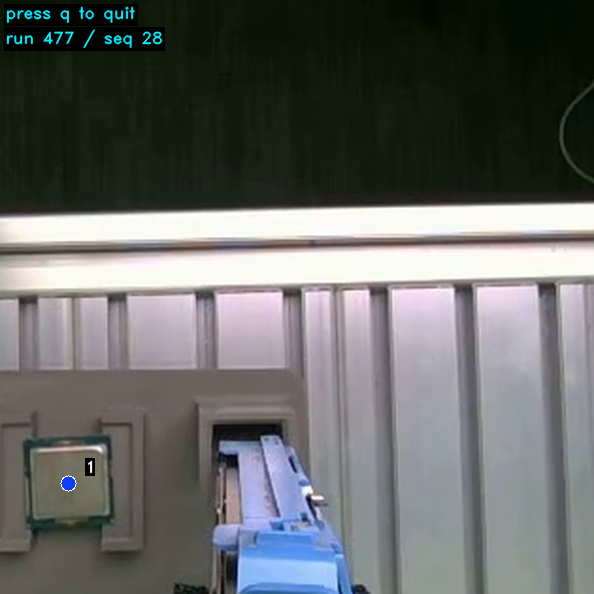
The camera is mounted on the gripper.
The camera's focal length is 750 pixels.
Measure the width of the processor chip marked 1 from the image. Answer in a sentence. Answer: The processor chip marked 1 is approximately 0.036 m in width.
